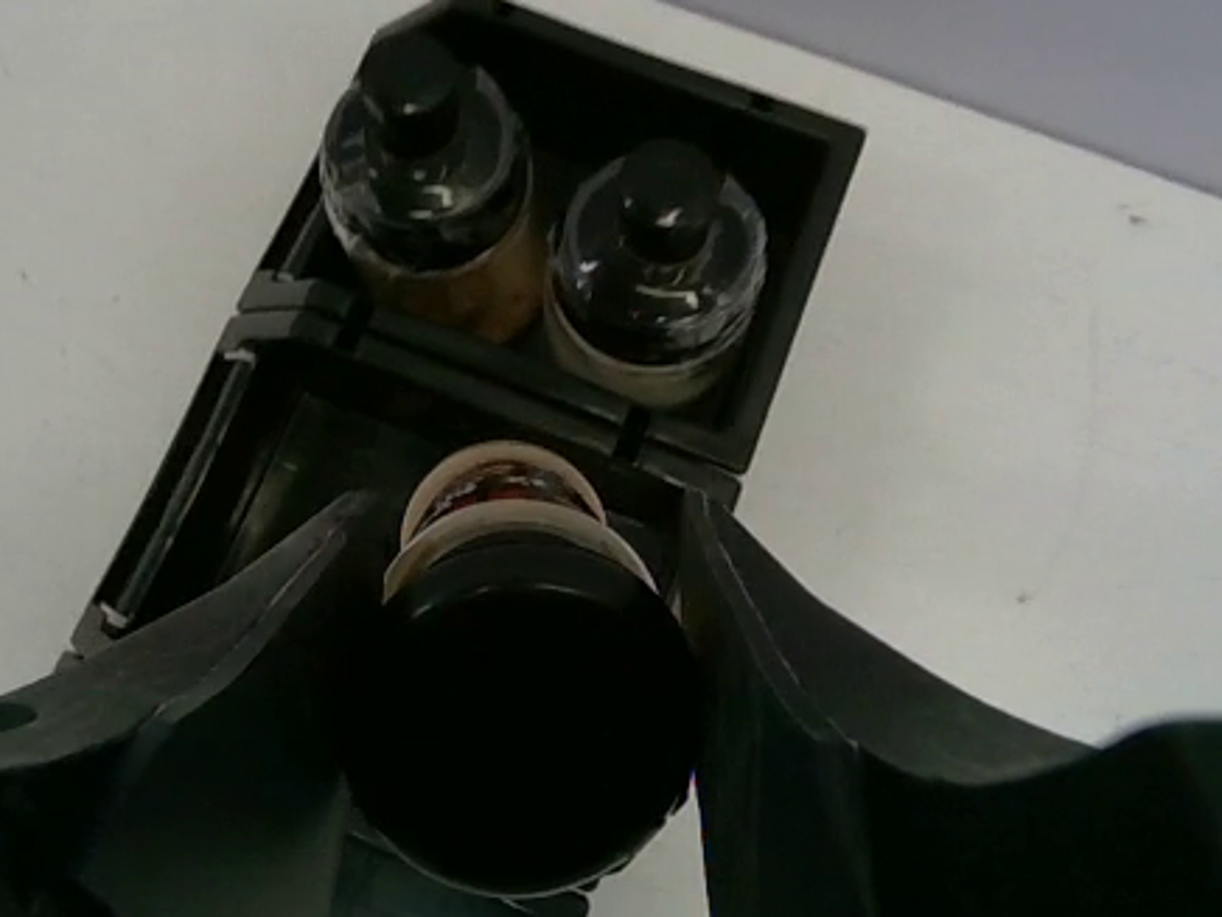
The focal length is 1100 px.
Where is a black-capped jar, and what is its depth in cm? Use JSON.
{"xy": [424, 164], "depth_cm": 29.7}
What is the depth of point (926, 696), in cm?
8.1
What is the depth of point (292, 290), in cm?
34.4
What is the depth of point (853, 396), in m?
0.406
